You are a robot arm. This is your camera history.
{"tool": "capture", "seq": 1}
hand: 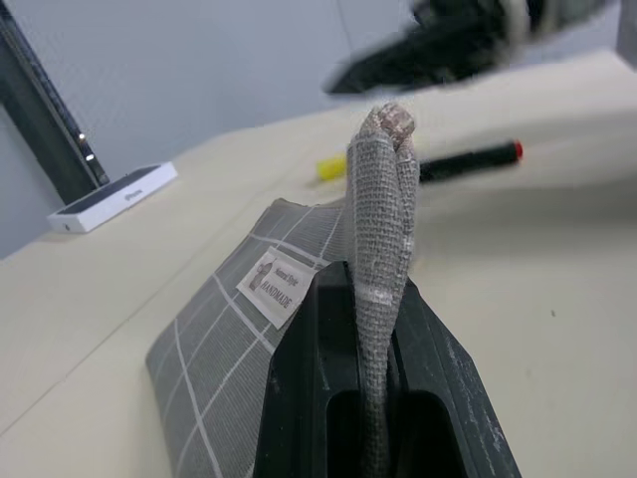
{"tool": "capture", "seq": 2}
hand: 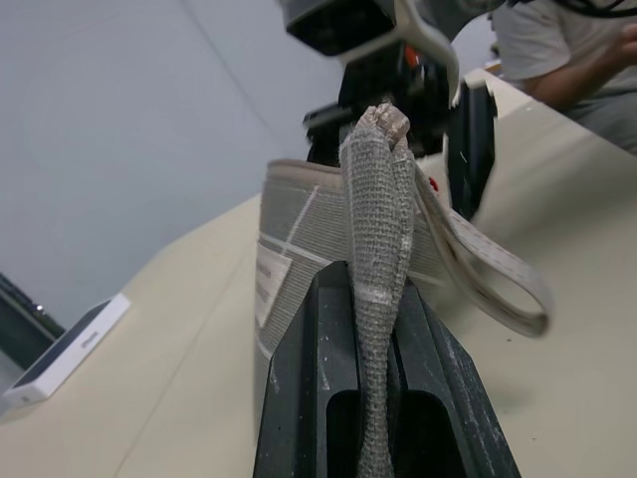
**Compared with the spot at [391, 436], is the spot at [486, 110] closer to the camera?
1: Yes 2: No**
2

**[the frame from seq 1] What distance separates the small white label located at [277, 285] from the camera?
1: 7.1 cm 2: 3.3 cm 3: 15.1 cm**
3

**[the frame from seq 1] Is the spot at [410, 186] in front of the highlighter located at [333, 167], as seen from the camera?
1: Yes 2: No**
1

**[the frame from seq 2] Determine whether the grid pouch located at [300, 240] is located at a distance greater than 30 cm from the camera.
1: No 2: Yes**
1

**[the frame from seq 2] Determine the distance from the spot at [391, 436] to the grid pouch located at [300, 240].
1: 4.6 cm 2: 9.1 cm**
2

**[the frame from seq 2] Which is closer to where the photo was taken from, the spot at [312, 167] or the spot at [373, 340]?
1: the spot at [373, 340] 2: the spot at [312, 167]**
1

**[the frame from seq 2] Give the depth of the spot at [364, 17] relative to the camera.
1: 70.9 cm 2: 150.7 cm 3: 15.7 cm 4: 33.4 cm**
3

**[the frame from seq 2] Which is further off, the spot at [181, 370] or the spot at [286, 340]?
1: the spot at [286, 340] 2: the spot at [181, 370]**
2

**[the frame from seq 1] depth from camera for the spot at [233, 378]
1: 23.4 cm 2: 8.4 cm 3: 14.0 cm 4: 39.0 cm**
3

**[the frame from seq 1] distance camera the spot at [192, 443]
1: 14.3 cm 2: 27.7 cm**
1

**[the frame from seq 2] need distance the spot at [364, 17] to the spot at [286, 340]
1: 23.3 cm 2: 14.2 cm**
2

